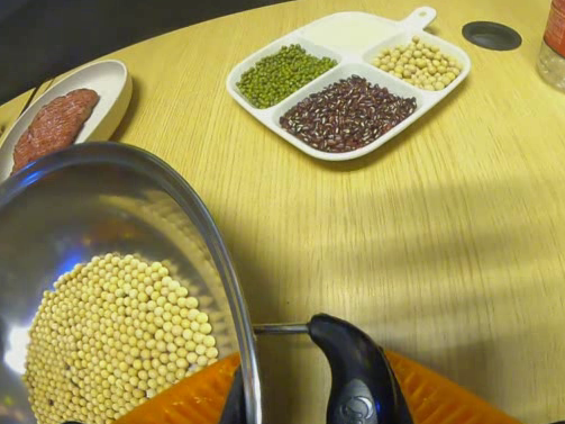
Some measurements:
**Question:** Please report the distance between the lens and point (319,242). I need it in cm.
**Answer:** ~19.8 centimeters.

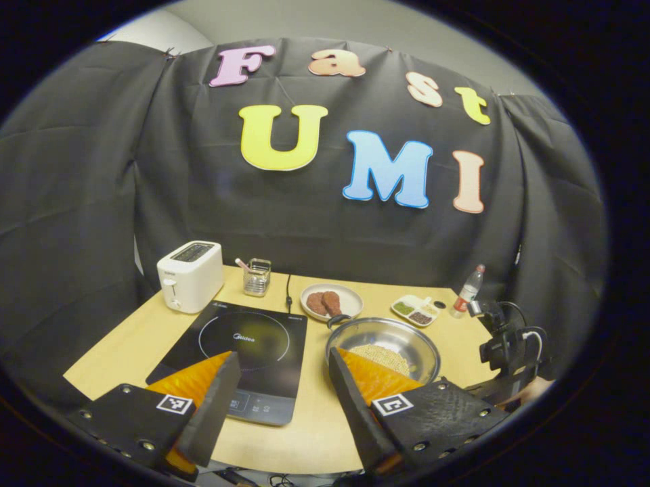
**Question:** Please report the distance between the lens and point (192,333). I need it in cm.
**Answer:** ~39.8 centimeters.

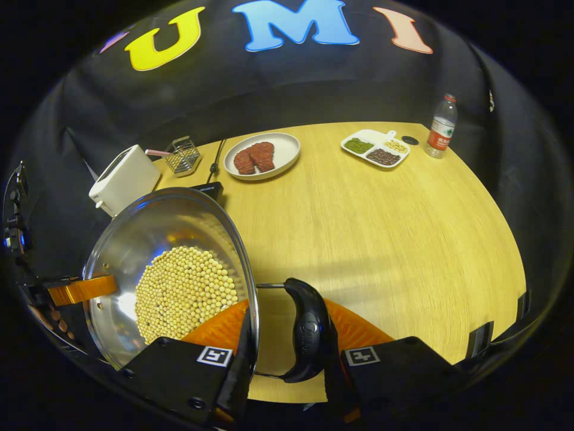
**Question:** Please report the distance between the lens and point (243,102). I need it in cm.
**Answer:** ~54.2 centimeters.

